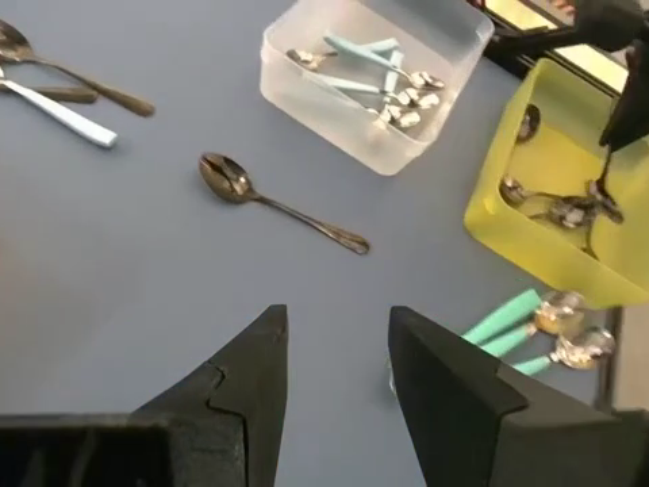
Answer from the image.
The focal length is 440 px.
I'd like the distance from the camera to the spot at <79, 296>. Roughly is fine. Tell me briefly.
0.31 metres.

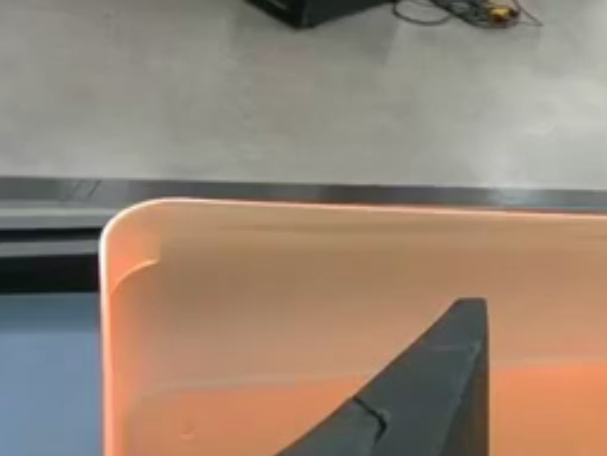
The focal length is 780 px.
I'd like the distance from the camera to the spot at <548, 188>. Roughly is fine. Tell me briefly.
1.97 metres.

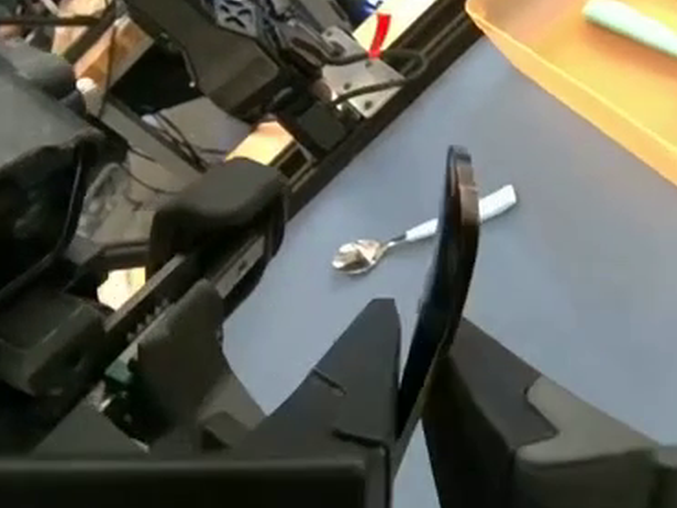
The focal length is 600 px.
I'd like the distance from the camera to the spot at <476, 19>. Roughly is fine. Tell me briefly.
0.46 metres.

